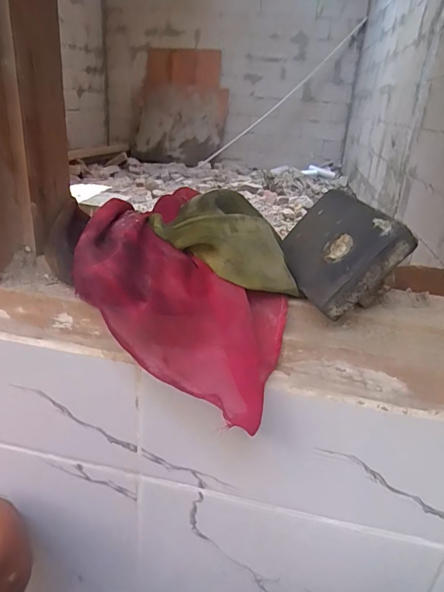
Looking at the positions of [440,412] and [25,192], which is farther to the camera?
[25,192]

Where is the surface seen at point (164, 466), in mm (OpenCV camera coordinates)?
(-49, 143, 355)

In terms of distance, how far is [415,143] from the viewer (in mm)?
2177

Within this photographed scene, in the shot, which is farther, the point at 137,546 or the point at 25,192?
the point at 137,546

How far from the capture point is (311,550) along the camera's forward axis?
0.354m

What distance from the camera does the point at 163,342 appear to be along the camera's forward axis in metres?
0.296

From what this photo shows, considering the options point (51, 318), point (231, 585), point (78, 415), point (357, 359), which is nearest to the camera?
point (357, 359)

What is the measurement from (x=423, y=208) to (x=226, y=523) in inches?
72.39

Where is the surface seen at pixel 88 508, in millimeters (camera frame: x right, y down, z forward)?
(-125, 200, 398)

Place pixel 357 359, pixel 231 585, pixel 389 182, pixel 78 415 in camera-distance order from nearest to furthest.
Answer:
pixel 357 359 < pixel 78 415 < pixel 231 585 < pixel 389 182

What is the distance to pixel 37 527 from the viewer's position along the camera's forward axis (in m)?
0.425

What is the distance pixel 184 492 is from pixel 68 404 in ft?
0.406

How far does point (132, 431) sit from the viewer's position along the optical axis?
0.348 m

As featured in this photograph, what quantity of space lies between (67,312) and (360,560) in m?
0.309

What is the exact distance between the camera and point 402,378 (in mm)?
278

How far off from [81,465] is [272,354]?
21.4cm

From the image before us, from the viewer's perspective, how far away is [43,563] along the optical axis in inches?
17.57

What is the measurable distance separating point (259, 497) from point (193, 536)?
83mm

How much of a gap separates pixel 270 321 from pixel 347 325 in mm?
59

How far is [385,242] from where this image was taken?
269 millimetres

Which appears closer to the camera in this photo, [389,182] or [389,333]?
[389,333]

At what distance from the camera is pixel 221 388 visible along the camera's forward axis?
0.290 meters

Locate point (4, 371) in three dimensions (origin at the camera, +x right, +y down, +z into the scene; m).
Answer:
(-0.181, 0.063, 0.352)
